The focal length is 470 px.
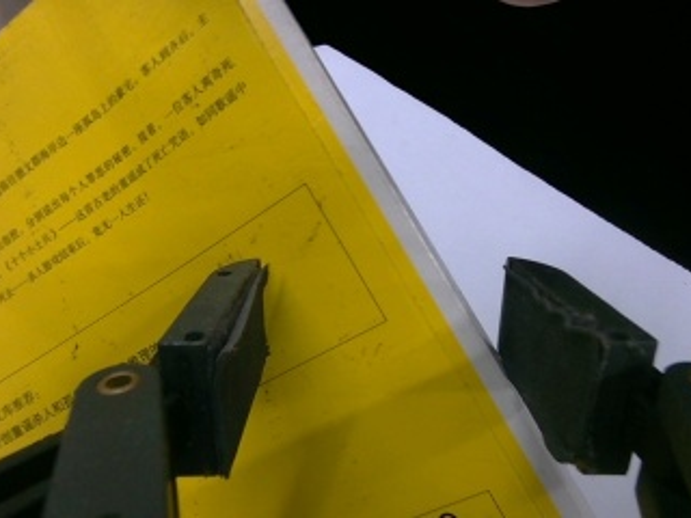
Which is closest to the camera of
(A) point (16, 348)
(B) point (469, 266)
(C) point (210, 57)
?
(C) point (210, 57)

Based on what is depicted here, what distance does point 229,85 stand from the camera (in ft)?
0.41

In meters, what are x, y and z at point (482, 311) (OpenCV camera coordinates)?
(0.083, 0.032, 0.285)

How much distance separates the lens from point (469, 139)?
419 mm

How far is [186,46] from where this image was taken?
12.5 centimetres

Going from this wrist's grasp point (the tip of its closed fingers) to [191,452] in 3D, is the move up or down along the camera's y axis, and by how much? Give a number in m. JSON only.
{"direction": "down", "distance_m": 0.021}

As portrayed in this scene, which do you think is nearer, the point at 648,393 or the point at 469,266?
the point at 648,393

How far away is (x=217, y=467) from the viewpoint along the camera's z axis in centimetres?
7.0

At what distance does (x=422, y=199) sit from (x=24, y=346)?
0.27 m

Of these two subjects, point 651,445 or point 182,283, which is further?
point 182,283

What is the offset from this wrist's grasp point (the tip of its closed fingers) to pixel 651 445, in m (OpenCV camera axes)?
(0.034, 0.019, -0.048)

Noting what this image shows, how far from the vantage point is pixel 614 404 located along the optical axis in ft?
0.23

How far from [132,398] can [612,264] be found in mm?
352

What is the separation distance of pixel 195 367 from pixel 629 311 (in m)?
0.32

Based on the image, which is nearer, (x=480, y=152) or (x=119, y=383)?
(x=119, y=383)

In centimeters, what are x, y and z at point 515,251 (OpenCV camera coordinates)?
(11.8, -0.5, 32.6)

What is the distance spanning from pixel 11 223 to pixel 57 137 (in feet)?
0.10

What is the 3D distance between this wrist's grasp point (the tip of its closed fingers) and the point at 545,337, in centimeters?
4.0

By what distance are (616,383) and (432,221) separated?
271 millimetres

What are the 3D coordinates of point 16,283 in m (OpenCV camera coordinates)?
(-0.101, 0.008, 0.142)

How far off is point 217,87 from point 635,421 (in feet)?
0.39

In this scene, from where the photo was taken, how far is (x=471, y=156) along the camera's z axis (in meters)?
0.40

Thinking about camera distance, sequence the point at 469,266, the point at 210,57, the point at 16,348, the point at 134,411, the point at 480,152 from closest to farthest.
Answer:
the point at 134,411 → the point at 210,57 → the point at 16,348 → the point at 469,266 → the point at 480,152

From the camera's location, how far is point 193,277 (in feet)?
0.44

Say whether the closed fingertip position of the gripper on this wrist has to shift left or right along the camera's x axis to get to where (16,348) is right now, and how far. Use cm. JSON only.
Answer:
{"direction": "left", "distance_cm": 11.2}

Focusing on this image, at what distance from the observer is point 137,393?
0.06m

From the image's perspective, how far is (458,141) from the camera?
1.359ft
